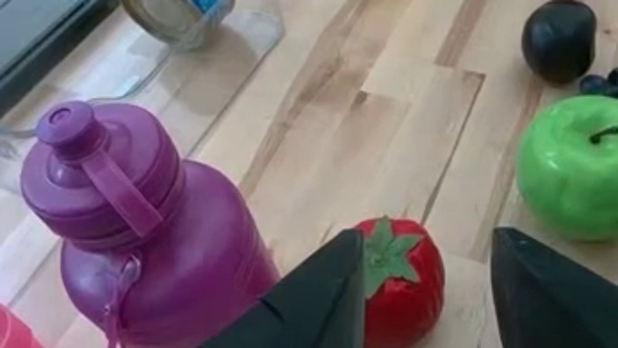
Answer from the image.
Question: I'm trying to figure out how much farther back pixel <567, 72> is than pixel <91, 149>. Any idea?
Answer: Pixel <567, 72> is 20.5 cm farther back.

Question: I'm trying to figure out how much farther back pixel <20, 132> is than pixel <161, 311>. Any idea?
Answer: Pixel <20, 132> is 25.8 cm farther back.

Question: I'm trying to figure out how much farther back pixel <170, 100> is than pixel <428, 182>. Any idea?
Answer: Pixel <170, 100> is 9.7 cm farther back.

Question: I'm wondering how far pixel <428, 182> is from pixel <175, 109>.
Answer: Straight line: 21.1 cm.

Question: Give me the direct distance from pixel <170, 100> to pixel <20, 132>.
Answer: 11.3 cm or so.

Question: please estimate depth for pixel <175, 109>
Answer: Approximately 46.5 cm.

